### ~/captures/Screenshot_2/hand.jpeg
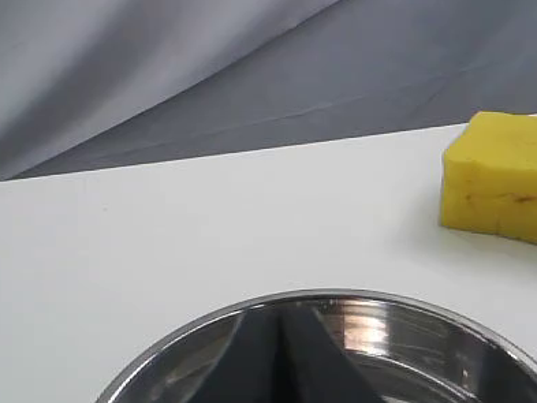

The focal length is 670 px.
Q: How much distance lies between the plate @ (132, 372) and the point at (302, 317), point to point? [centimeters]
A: 27.1 cm
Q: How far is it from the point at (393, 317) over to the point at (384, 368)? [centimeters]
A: 2.9 cm
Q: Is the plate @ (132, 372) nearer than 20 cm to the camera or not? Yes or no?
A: No
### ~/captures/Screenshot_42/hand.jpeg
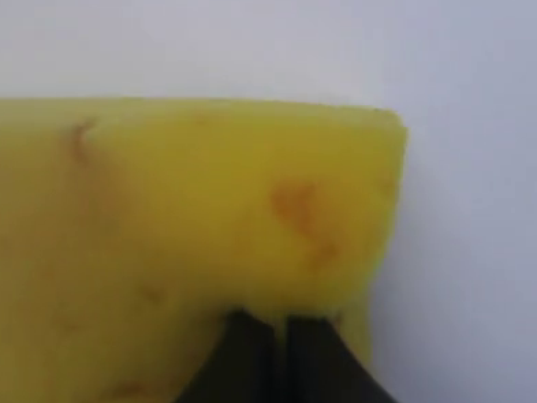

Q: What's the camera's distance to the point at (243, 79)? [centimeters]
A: 15.5 cm
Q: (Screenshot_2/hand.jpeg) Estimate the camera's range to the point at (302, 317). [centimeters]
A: 11.0 cm
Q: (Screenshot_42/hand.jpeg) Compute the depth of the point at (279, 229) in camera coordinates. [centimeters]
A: 11.9 cm
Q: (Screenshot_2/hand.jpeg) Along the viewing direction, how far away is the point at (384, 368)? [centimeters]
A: 37.8 cm
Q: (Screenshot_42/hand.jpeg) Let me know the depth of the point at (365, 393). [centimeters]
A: 8.5 cm
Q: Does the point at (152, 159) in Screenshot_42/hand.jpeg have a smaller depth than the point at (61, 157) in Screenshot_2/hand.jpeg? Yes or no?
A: Yes
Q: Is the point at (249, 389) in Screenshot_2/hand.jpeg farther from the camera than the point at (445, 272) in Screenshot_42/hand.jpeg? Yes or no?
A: No
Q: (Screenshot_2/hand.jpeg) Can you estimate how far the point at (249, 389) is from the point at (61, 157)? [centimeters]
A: 110.8 cm
